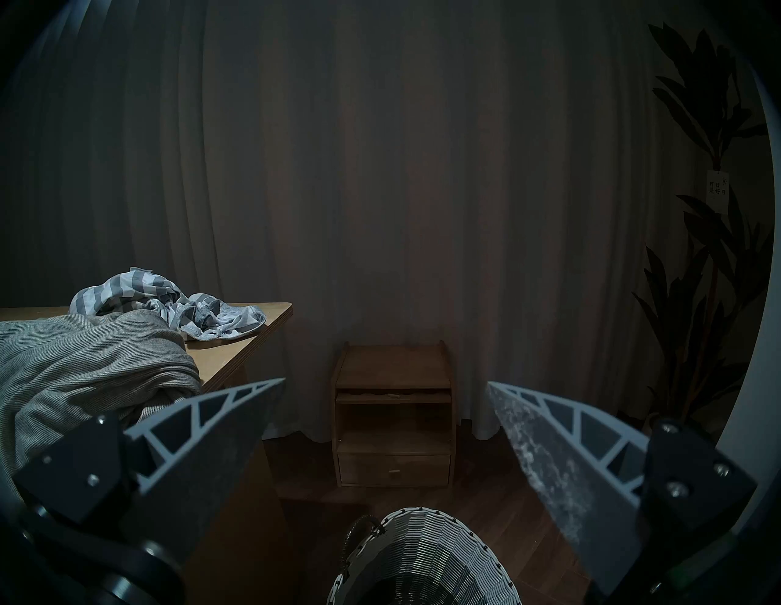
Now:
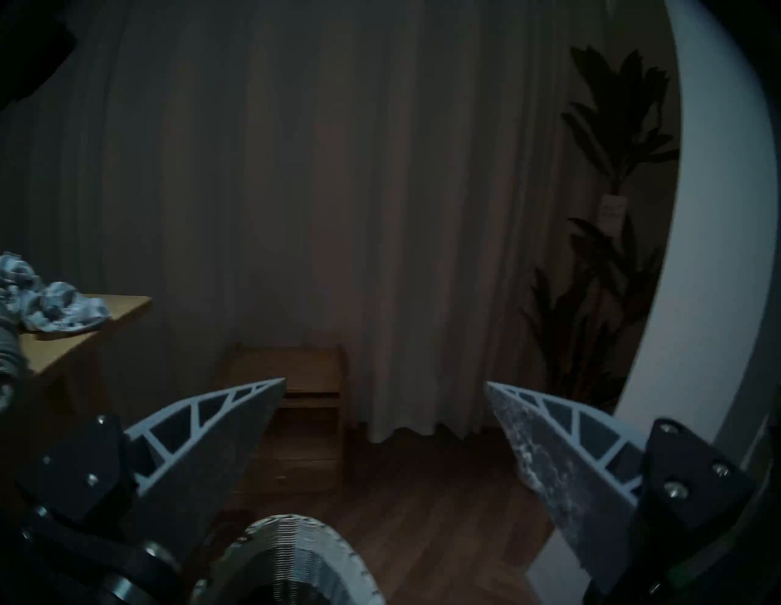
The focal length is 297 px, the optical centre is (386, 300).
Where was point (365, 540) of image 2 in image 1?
[479, 536]
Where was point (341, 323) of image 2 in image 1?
[444, 320]
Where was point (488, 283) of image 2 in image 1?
[598, 270]
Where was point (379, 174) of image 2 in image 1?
[477, 167]
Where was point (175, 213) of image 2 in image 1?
[285, 225]
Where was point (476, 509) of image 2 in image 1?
hidden
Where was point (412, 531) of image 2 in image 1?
[526, 527]
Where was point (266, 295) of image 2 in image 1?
[372, 296]
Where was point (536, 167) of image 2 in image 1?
[636, 144]
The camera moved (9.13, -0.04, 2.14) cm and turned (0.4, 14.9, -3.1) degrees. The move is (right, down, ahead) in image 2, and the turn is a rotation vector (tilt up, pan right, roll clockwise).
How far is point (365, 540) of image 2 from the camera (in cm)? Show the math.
Match in image 1: (479, 536)
Lens distortion: too large to triangulate
Estimated depth ≈ 81.2 cm
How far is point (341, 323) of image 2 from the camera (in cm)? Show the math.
Match in image 1: (444, 320)
Lens distortion: small
With the camera's turn undone = (444, 320) rotated by (-0.4, -14.9, 3.1) degrees = (365, 323)
Parallax in x = 365 − 341 = 24 px
Pixels from centre = 365 − 386 = -21 px
Depth = (focal length × move right − pixels from centre × move ahead) / parallax = (297 × 9.13 − (-21) × 2.14) / 24 = (2711.61 − (-44.94)) / 24 = 2756.55 / 24 = 114.9 cm
